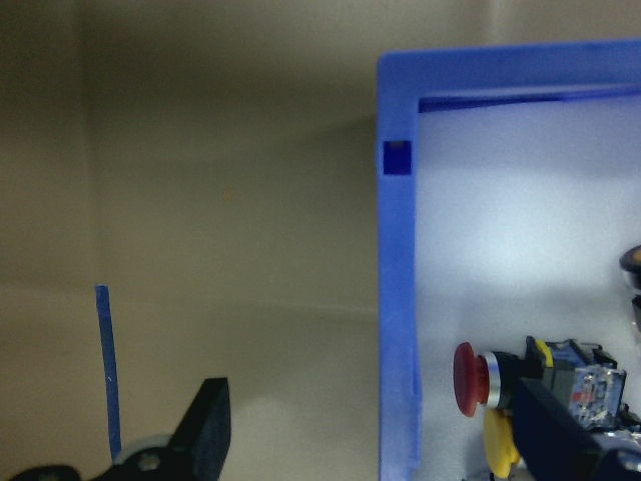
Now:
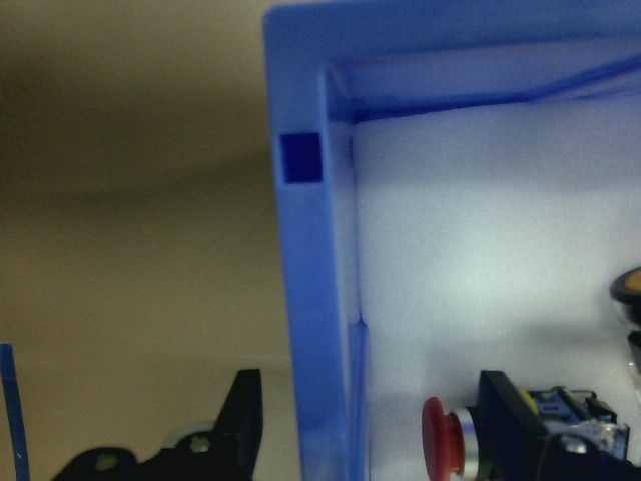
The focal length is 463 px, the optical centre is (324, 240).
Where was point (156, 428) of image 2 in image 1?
[227, 360]
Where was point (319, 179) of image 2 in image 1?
[408, 174]
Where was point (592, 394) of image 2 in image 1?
[599, 346]
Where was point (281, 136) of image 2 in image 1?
[384, 142]
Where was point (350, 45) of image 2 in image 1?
[438, 82]
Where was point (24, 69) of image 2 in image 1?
[127, 55]
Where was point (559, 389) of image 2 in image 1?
[571, 341]
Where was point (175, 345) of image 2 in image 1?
[247, 293]
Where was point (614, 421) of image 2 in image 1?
[614, 367]
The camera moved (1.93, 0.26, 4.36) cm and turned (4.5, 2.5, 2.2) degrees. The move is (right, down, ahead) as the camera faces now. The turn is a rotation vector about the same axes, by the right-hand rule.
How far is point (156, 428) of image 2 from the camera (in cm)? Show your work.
Match in image 1: (227, 360)
Lens distortion: small
With the camera's turn undone = (227, 360) rotated by (-4.5, -2.5, -2.2) degrees = (209, 405)
Parallax in x = 209 − 156 = 53 px
Pixels from centre = 209 − 324 = -115 px
Depth = (focal length × move right − pixels from centre × move ahead) ÷ parallax = (463 × 1.93 − (-115) × 4.36) ÷ 53 = (893.59 − (-501.4)) ÷ 53 = 1394.99 ÷ 53 = 26.3 cm
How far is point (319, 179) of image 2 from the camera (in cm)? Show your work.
Match in image 1: (408, 174)
Lens distortion: small
With the camera's turn undone = (408, 174) rotated by (-4.5, -2.5, -2.2) degrees = (385, 208)
Parallax in x = 385 − 319 = 66 px
Pixels from centre = 385 − 324 = 61 px
Depth = (focal length × move right − pixels from centre × move ahead) ÷ parallax = (463 × 1.93 − 61 × 4.36) ÷ 66 = (893.59 − 265.96) ÷ 66 = 627.63 ÷ 66 = 9.5 cm
